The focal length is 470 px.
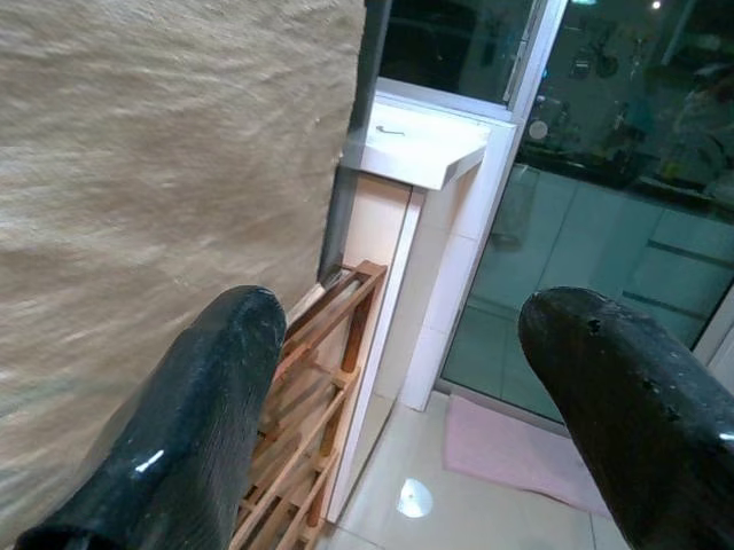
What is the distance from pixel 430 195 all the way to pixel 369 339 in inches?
9.64

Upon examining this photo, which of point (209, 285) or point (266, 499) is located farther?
point (266, 499)

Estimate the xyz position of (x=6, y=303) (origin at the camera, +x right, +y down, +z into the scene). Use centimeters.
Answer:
(-12.8, 1.4, 16.3)

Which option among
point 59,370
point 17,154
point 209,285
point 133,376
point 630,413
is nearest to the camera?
point 630,413

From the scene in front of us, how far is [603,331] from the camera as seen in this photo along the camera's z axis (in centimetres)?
7.3

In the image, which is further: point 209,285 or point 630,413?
point 209,285

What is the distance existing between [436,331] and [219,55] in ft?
3.55

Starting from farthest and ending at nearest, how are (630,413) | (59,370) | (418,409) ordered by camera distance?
(418,409)
(59,370)
(630,413)

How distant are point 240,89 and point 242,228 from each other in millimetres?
82

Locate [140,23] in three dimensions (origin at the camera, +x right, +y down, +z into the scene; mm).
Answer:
(-87, -94, 178)

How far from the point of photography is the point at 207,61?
8.47 inches

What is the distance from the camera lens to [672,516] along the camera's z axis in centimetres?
6.1

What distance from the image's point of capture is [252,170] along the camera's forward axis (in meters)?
0.28

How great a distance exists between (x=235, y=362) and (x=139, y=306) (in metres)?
0.17

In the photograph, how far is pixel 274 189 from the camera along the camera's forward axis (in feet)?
1.03

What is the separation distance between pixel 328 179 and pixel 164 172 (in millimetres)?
221

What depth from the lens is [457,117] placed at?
3.281ft

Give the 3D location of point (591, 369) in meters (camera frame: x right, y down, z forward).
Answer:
(0.038, 0.017, 0.076)

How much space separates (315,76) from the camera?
1.073 ft

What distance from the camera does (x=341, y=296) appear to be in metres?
0.59

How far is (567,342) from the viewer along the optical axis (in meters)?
0.08

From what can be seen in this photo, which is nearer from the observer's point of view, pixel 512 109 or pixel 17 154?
pixel 17 154
